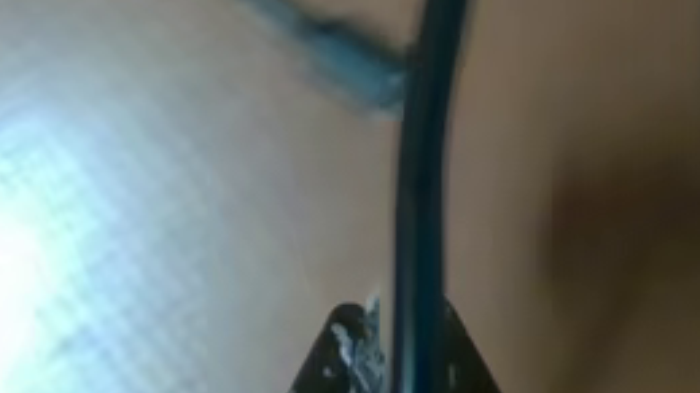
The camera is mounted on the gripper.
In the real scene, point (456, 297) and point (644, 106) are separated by 4.8 cm, point to point.
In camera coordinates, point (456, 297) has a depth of 15.8 cm.
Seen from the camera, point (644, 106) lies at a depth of 15.3 cm.
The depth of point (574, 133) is 15.4 cm.
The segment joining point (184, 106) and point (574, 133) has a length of 7.0 cm.
